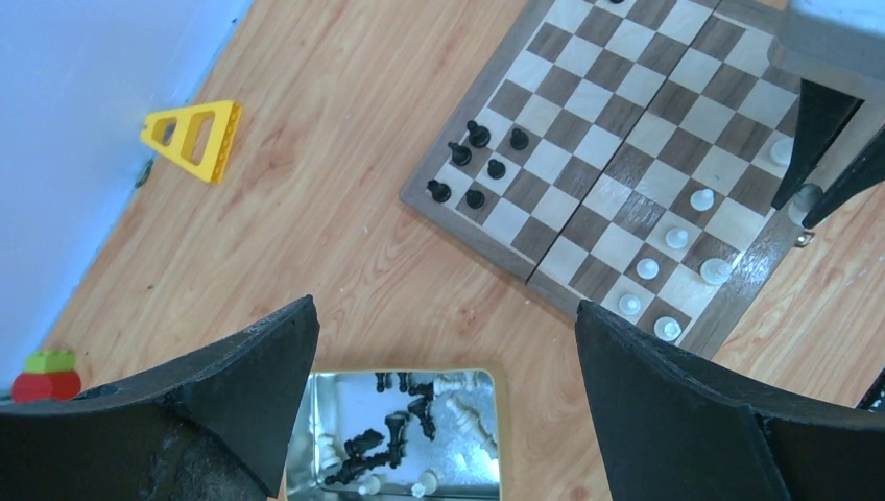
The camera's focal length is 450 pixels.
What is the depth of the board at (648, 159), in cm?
36.4
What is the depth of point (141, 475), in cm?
6.3
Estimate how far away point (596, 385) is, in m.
0.13
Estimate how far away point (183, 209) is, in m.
0.52
